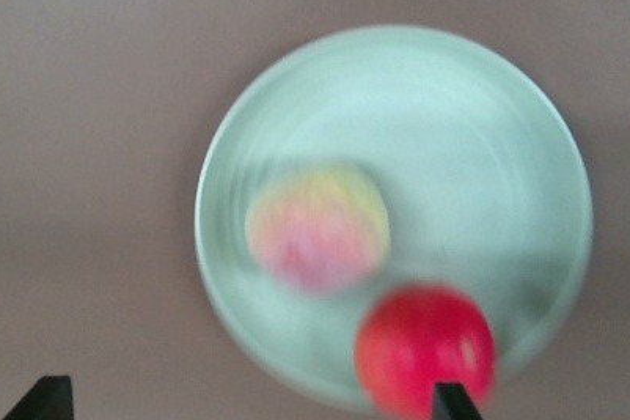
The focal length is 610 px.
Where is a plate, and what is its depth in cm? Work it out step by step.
Location: (467, 136)
Endpoints: (289, 382), (530, 80)
Span in the image = √((530 − 289)² + (382 − 80)²) = 386 px
Physical span ≈ 23.1 cm
Depth = focal length × physical span ÷ span in the image = 610 × 23.1 ÷ 386 = 36.5 cm
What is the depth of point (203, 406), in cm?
41.5
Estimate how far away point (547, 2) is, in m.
0.345
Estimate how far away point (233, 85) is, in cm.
36.8
